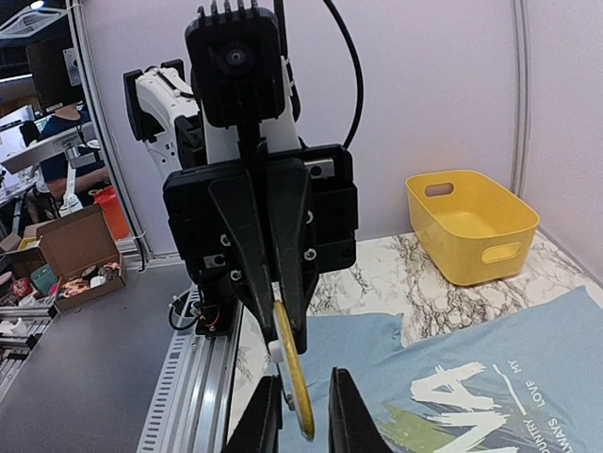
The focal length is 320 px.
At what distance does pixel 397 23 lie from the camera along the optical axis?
58.3 centimetres

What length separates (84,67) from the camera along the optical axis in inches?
23.07

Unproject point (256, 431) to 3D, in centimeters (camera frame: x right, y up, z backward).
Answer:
(-0.8, -4.6, -6.3)

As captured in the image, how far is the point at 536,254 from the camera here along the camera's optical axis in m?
0.568

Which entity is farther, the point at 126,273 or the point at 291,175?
the point at 126,273

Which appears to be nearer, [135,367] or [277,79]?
[277,79]

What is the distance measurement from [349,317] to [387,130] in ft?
1.392

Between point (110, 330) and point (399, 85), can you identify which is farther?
point (399, 85)

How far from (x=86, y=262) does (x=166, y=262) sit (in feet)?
0.797

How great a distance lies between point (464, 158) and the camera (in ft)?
2.414

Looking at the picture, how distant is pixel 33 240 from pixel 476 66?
324.1 cm

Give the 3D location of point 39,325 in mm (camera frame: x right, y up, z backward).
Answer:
(-631, -248, -606)

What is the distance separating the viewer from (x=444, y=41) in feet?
1.968

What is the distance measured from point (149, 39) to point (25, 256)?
2592 millimetres

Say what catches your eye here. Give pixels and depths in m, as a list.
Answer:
- brooch (293, 369): 0.081 m

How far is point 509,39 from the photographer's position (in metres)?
0.588

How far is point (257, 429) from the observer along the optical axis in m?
0.064

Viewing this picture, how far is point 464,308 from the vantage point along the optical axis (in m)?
0.494
